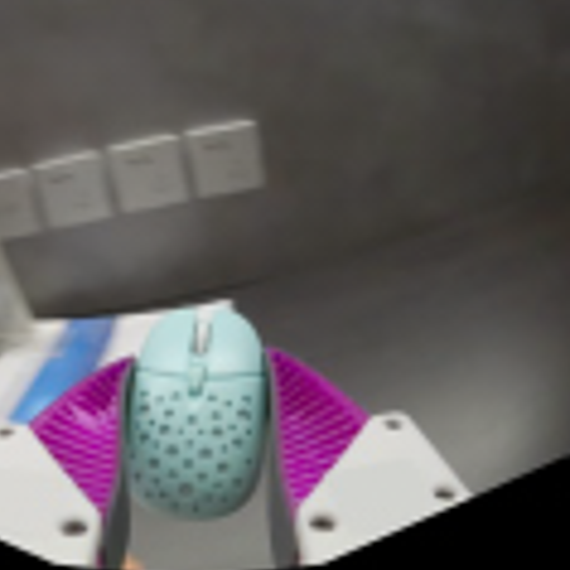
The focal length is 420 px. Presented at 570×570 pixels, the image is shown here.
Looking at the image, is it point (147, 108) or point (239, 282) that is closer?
point (147, 108)

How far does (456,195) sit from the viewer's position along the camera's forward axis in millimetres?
685

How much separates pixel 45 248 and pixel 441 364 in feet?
1.69

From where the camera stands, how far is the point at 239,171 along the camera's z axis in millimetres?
542

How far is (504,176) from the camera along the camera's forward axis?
710 mm

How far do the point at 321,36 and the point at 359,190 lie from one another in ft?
0.76

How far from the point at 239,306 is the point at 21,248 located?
312 millimetres

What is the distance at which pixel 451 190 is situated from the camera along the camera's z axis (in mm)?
677

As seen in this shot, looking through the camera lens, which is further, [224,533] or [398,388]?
[398,388]

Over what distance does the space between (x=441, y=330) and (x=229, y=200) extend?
325 millimetres

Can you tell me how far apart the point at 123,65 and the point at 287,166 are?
25.7 cm

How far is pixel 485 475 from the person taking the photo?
0.979 ft

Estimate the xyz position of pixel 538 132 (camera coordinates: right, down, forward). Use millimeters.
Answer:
(537, -262, 702)

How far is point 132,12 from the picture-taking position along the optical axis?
0.41 m

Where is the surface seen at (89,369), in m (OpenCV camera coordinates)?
(-0.211, 0.103, 0.433)

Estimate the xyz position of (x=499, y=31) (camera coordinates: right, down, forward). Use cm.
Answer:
(41.8, -40.8, 58.1)

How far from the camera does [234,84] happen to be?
49.1cm

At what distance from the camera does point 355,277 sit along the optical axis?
1.985 feet

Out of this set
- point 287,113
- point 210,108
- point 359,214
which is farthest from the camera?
point 359,214

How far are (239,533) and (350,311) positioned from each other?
0.32 meters

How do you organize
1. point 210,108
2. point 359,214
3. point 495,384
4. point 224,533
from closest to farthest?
point 224,533, point 495,384, point 210,108, point 359,214

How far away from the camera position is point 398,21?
1.707 feet
